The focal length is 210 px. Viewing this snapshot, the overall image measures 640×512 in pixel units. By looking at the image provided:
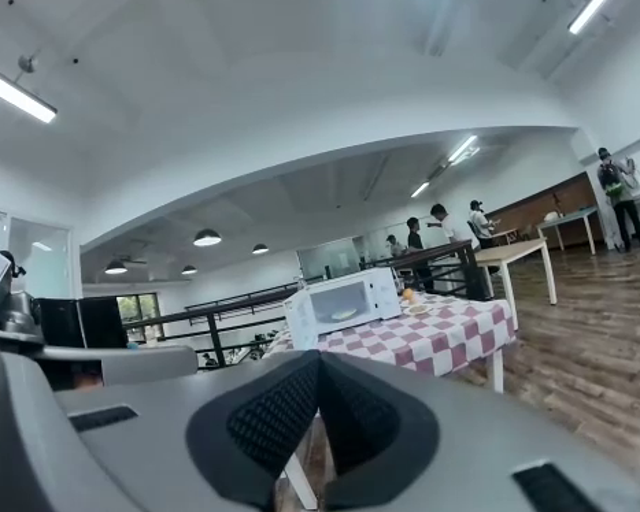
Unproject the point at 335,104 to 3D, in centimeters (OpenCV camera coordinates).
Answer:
(15.4, -152.8, 178.2)

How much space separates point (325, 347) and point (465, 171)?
5.49m

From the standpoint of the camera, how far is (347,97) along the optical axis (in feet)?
5.83

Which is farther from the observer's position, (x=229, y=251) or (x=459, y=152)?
(x=229, y=251)

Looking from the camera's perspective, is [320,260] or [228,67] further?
[320,260]

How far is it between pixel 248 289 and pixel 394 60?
571.2 centimetres

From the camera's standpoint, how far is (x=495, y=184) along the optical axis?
365.4 cm

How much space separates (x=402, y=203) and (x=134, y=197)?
5.66 meters

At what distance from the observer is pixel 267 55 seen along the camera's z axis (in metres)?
1.67

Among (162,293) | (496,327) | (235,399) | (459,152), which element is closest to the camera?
(235,399)

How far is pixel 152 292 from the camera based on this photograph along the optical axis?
5.05 m

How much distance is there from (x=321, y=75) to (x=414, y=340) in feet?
8.11

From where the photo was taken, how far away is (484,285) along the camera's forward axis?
1.73 metres

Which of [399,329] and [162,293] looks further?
[162,293]

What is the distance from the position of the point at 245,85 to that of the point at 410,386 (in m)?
2.60

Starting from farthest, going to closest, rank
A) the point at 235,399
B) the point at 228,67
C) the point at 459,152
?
the point at 459,152 > the point at 228,67 > the point at 235,399

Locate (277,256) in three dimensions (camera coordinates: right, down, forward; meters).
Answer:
(-1.167, 0.024, 5.599)

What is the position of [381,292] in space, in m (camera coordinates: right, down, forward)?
(0.295, 0.176, 0.965)

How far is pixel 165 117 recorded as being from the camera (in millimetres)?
1684

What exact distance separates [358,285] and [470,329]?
0.54 m

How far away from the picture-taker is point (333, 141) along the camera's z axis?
179.7 cm

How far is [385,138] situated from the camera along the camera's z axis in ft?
5.83

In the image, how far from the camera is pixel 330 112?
178.7cm
